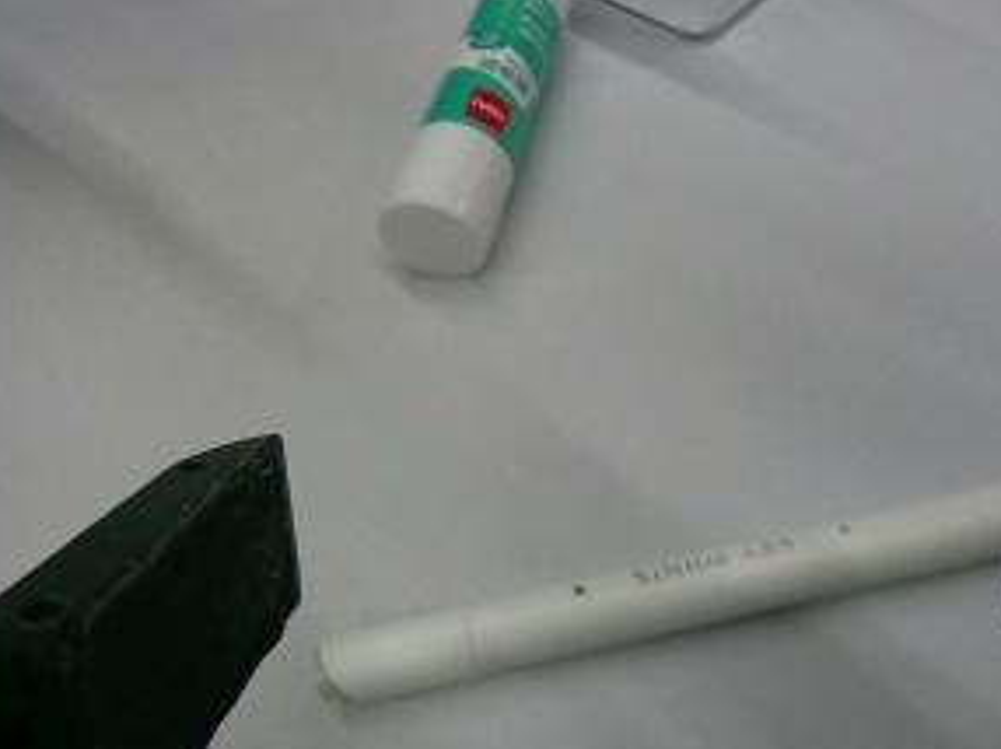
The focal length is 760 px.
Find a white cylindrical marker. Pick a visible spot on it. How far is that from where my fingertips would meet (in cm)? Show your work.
Where the fingertips would meet: at (643, 453), depth ≈ 11.2 cm
White cylindrical marker: at (453, 187), depth ≈ 16.8 cm
Forward = object depth - fingertip depth = 16.8 - 11.2 = 5.6 cm
Right of the fingertips ≈ -3.7 cm
Down from the fingertips ≈ -5.5 cm
Straight-line distance = √(forward² + right² + down²) = √(5.6² + (-3.7)² + (-5.5)²) = 8.7 cm
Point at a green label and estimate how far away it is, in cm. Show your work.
Location: (495, 82)
Edge pixels: (464, 49), (540, 85)
Size in pixels = √((540 - 464)² + (85 - 49)²) = 84 px
True size ≈ 2.0 cm
Depth = focal length × true size / size in pixels = 760 × 2.0 / 84 = 18.1 cm
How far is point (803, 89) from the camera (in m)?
0.21
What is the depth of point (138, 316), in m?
0.19
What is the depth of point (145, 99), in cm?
23.4
